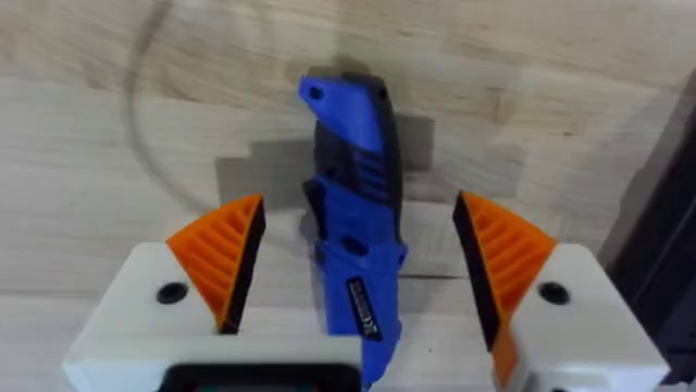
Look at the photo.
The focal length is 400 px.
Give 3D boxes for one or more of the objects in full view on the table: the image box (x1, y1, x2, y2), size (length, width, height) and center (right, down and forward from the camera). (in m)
blue folding utility knife: [299, 74, 407, 385], [0.189, 0.052, 0.046], [0.005, 0.024, 0.240] m

